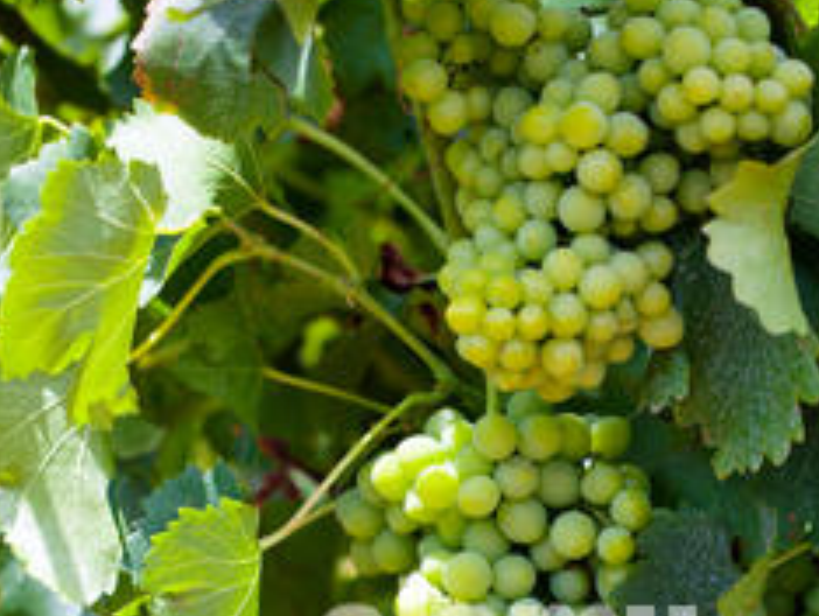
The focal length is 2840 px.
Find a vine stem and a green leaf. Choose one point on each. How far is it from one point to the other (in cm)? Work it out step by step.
Vine stem: at (418, 120), depth ≈ 94.5 cm
Green leaf: at (82, 281), depth ≈ 92.0 cm
Difference in the image plane ≈ 12.2 cm
Depth difference = 94.5 - 92.0 = 2.5 cm
Distance = √(difference in the image plane² + depth difference²) = √(12.2² + 2.5²) = 12.5 cm
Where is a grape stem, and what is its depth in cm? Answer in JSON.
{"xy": [351, 299], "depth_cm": 100.9}
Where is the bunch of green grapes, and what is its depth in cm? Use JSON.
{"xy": [586, 148], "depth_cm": 88.3}
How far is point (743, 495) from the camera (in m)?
0.95
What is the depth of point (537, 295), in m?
0.88
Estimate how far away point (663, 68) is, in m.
0.88
